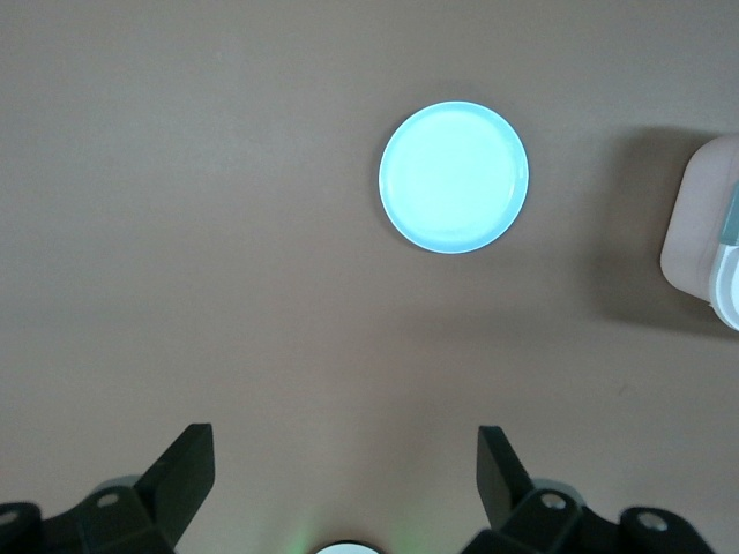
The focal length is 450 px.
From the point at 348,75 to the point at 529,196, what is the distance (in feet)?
0.904

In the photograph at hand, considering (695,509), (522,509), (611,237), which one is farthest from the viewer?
(695,509)

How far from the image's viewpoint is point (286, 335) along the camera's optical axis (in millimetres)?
620

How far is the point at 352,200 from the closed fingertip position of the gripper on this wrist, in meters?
0.450

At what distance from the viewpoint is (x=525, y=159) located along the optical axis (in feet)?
1.803

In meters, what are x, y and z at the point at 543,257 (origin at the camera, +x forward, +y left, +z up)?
(0.593, -0.226, 0.032)

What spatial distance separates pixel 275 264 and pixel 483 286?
28.0cm

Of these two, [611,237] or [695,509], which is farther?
[695,509]

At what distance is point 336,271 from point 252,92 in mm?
249

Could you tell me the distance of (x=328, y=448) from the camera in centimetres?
65.4

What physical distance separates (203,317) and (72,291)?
18.5 centimetres

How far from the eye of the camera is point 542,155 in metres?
0.566

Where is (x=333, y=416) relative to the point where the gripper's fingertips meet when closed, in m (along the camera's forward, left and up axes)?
(0.479, 0.047, -0.130)

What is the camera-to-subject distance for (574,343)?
2.022 ft

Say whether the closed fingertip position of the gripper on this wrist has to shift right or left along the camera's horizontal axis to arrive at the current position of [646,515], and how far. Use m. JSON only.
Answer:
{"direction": "right", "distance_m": 0.069}

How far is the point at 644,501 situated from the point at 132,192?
0.855 metres

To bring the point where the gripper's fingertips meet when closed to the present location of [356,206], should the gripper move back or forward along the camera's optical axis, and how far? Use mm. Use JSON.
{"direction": "forward", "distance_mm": 418}

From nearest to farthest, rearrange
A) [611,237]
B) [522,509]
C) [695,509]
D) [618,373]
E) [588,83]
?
[522,509]
[588,83]
[611,237]
[618,373]
[695,509]

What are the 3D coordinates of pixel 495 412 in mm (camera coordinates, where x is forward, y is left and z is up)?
(639, -176, -187)

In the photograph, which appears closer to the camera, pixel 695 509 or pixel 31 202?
pixel 31 202

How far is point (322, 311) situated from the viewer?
2.007 feet

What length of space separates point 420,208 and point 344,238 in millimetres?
107

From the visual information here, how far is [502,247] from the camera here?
0.591 meters

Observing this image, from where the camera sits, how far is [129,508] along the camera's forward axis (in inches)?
3.99

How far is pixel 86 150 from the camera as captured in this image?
1.880 feet

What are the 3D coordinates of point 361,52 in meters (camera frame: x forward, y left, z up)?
(0.544, 0.014, 0.281)
